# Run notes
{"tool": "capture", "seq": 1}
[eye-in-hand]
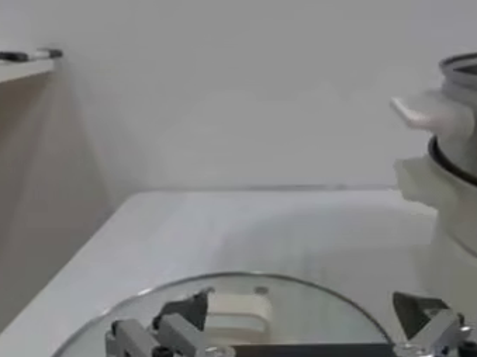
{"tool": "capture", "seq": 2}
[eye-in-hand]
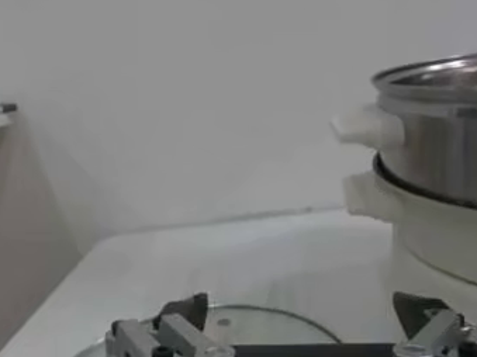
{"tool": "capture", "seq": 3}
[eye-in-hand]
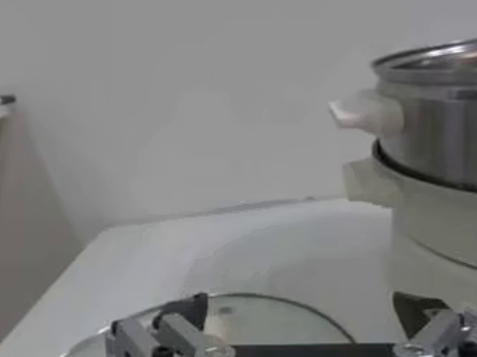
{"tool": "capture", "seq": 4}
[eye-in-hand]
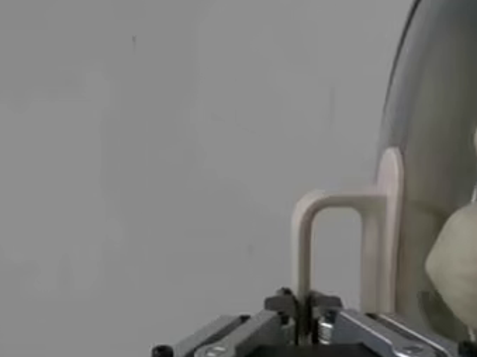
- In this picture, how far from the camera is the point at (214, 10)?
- approx. 49.8 cm
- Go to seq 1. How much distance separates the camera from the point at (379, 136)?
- approx. 67.5 cm
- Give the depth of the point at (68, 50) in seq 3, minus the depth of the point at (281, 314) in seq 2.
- 23.2 cm
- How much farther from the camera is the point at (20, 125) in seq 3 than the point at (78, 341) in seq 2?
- 24.1 cm
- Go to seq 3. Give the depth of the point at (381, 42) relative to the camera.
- approx. 63.6 cm
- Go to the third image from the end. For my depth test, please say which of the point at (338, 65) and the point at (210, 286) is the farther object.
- the point at (338, 65)
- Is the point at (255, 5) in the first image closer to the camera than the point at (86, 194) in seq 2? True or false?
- true
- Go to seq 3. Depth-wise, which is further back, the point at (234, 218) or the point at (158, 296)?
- the point at (234, 218)
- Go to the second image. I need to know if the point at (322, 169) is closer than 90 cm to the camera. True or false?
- true
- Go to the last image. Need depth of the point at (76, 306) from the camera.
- approx. 55.9 cm
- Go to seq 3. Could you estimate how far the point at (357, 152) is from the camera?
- approx. 68.5 cm
